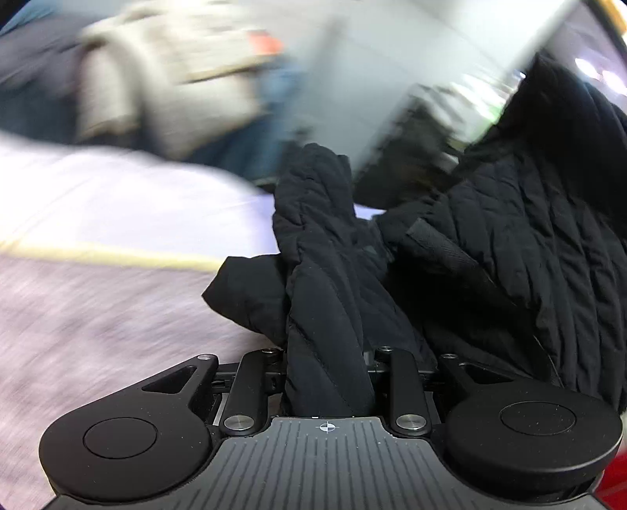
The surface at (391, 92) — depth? 101 centimetres.
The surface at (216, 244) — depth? 33 centimetres.
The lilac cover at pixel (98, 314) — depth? 22 centimetres.
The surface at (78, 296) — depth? 22 centimetres.
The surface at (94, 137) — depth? 42 centimetres.
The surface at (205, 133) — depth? 51 centimetres.
